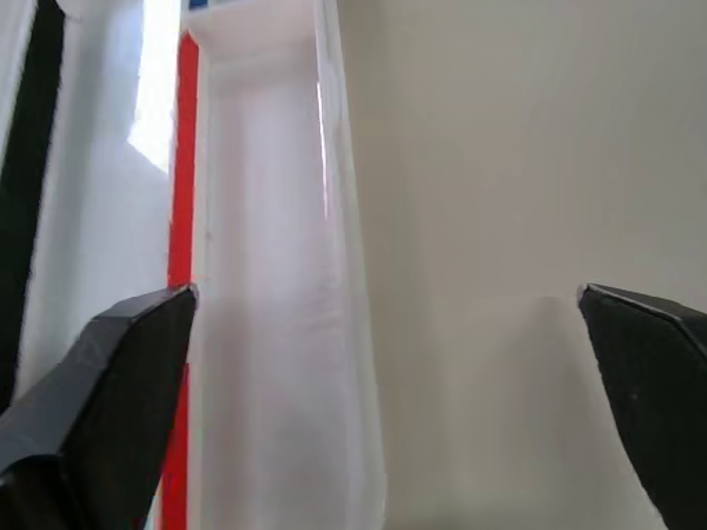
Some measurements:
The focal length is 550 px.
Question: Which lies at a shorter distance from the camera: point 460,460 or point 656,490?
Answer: Point 656,490

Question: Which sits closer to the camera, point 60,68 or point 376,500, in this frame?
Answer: Point 376,500

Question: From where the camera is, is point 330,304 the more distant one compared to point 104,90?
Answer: Nope

